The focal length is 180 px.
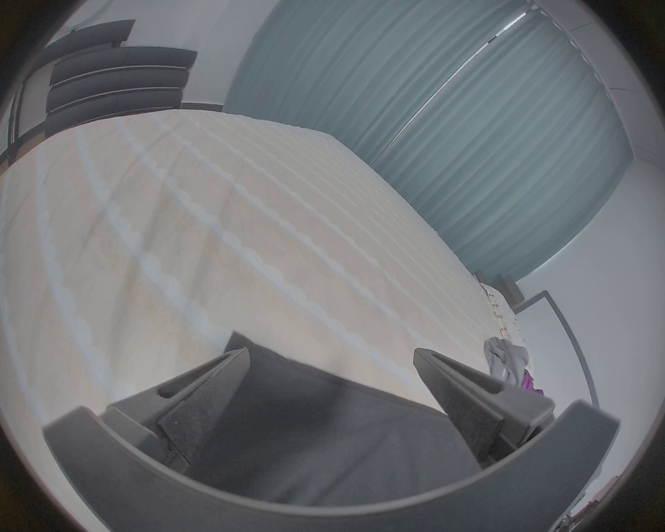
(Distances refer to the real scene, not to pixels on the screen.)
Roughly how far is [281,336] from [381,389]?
125mm

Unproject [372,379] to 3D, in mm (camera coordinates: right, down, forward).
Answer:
(43, 121, 172)

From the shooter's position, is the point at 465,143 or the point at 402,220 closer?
the point at 402,220

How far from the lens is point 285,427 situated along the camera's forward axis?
0.098 meters

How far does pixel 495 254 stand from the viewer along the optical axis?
1.281 metres

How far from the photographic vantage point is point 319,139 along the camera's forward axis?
701 mm

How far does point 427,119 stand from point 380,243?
126.9 cm

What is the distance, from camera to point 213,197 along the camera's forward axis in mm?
185

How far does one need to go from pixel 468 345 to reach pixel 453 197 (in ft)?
3.995

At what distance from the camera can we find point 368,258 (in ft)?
1.013

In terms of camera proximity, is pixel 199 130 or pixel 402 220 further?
pixel 402 220

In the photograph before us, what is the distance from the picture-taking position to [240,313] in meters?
0.136

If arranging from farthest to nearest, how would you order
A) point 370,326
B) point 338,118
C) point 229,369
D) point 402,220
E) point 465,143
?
point 338,118 → point 465,143 → point 402,220 → point 370,326 → point 229,369

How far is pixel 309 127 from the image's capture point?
1263mm

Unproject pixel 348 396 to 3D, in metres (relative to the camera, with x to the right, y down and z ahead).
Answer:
(0.015, 0.116, 0.139)

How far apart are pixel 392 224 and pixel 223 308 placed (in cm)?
49.1

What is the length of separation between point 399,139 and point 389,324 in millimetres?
1369

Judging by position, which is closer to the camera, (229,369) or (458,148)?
(229,369)

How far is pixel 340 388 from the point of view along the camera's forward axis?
0.465 ft

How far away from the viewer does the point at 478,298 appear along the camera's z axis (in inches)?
31.38

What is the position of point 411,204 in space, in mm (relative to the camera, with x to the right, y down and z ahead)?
(621, -478, 1291)

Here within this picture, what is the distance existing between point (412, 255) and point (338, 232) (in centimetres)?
26.4

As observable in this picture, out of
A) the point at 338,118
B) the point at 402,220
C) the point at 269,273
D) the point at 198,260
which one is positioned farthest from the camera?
the point at 338,118
